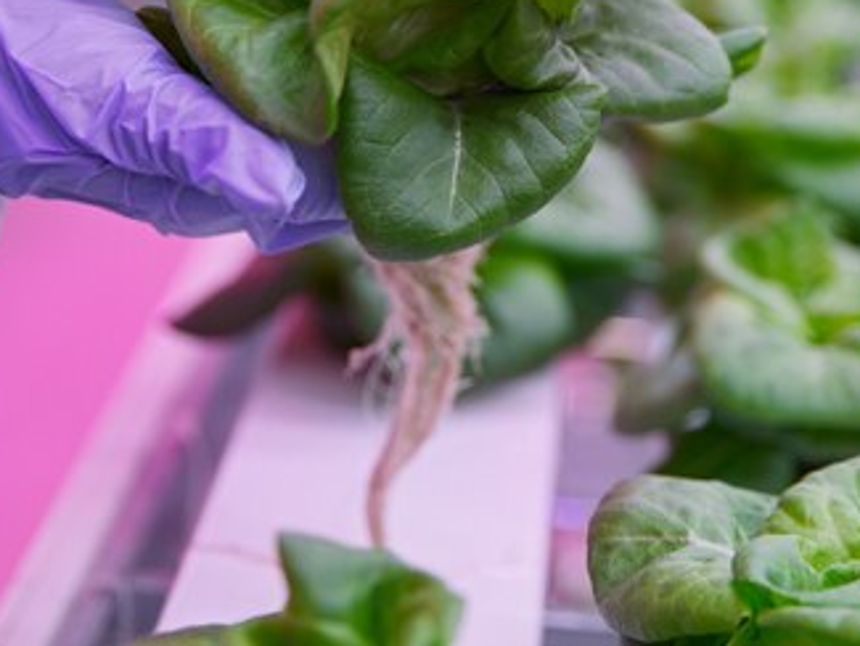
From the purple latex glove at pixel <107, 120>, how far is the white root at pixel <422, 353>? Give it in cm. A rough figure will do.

23

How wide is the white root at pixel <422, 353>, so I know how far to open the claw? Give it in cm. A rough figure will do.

4

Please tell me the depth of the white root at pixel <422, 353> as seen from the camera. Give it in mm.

1167

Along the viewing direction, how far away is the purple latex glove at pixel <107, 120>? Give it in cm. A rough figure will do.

98

